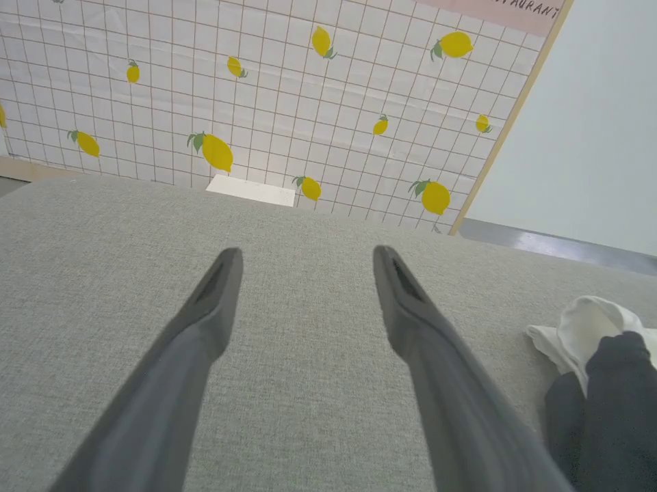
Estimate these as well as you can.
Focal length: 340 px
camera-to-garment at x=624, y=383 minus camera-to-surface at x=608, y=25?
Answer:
-68.1 centimeters
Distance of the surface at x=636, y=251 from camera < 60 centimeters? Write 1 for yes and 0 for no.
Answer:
0
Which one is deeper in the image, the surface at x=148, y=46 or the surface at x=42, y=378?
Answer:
the surface at x=148, y=46
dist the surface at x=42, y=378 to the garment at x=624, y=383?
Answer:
33.2 centimeters
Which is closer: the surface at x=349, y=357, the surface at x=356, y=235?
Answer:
the surface at x=349, y=357
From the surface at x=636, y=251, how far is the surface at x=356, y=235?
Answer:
147.0 centimeters
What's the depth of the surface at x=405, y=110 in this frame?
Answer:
82.0 centimeters
